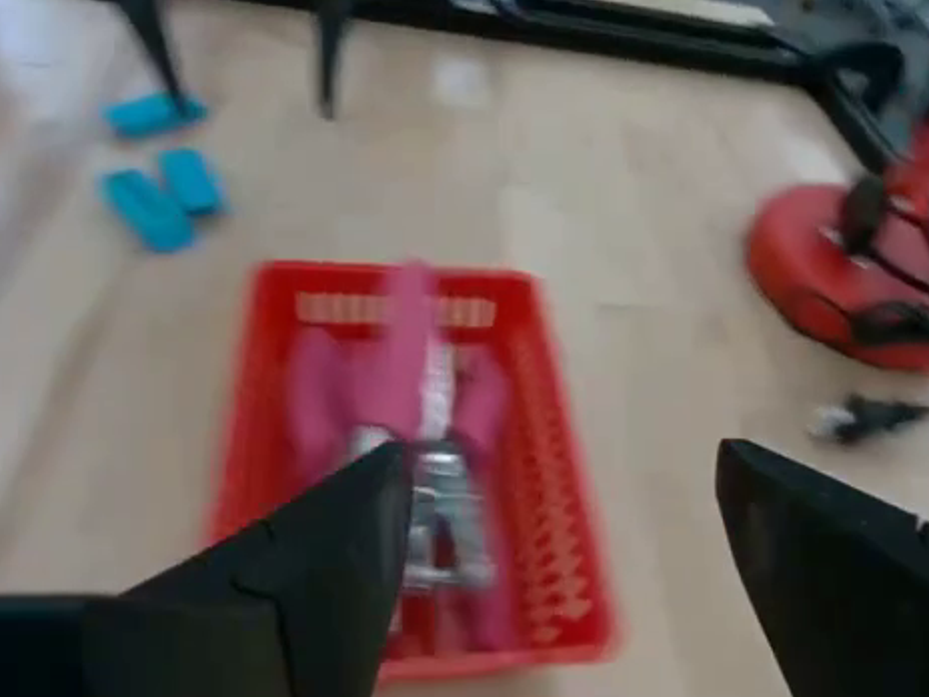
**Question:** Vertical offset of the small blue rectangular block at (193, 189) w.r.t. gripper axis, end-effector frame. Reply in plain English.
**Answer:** In the tool frame, the up-or-down offset from the tool line to the small blue rectangular block at (193, 189) is 0.7 in up.

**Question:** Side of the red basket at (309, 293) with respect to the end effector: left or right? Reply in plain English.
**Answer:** To grasp the red basket, the jaws have to slide left.

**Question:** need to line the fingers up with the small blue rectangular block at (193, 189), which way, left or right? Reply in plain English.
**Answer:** To line up with the small blue rectangular block at (193, 189), the gripper must shift left.

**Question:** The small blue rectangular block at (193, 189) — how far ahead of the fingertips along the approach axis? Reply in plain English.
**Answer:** Counting only the direction the gripper points, the small blue rectangular block at (193, 189) is ahead of the jaw tips by 9.8 in.

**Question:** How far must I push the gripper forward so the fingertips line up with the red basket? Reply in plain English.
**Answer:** In the pointing direction, the distance still to close between the jaws and the red basket is 5.8 in.

